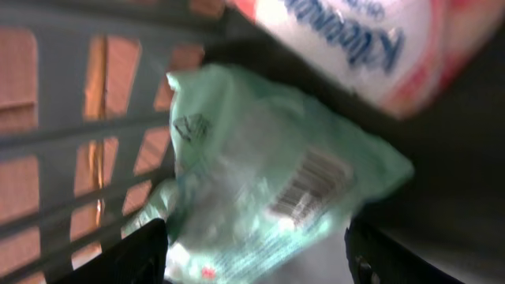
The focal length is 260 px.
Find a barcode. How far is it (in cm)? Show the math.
Pixel: (316, 185)
Endpoints: (293, 220), (335, 157)
Span in the image = √((335 − 293)² + (220 − 157)²) = 76 px
True span ≈ 2.4 cm
Depth = focal length × true span / span in the image = 260 × 2.4 / 76 = 8.2 cm
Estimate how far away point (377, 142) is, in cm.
8.1
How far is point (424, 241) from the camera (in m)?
0.085
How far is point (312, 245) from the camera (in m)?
0.111
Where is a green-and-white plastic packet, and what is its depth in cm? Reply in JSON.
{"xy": [282, 168], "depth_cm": 7.6}
